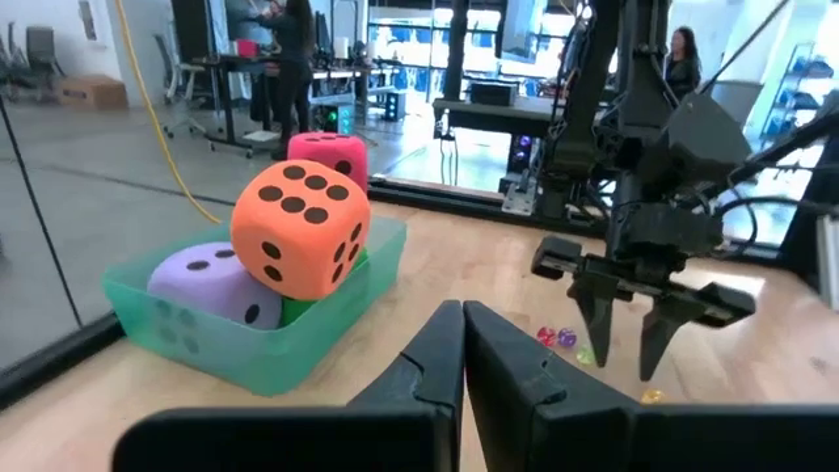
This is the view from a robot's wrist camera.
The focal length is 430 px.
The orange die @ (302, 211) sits 12 in from the camera.
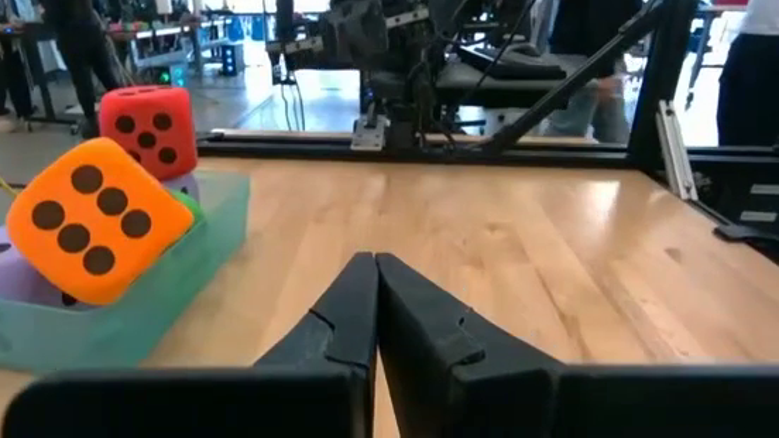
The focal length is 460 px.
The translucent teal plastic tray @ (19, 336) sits 12 in from the camera.
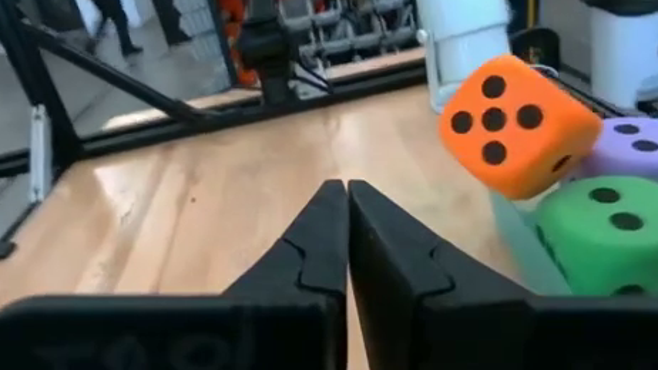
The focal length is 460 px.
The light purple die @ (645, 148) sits 13 in from the camera.
